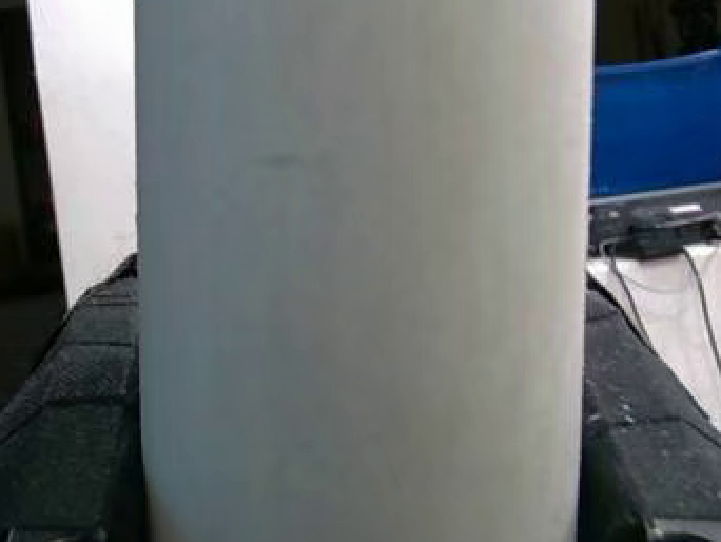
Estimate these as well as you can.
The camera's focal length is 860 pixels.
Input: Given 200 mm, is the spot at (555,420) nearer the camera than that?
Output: Yes.
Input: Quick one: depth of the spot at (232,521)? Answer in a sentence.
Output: The distance from the camera to the spot at (232,521) is 59 mm.
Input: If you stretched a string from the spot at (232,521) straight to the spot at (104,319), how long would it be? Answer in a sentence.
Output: The distance from the spot at (232,521) to the spot at (104,319) is 23 mm.
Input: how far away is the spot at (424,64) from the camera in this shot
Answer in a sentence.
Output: The z-distance from the camera to the spot at (424,64) is 54 mm.
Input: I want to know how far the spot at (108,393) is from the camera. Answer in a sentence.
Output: Relative to the camera, the spot at (108,393) sits at a depth of 67 mm.
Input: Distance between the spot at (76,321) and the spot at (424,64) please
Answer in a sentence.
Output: The straight-line distance between the spot at (76,321) and the spot at (424,64) is 39 mm.
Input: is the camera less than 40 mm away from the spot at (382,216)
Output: No.
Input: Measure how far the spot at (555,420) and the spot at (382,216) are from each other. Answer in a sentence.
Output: The segment joining the spot at (555,420) and the spot at (382,216) has a length of 21 mm.
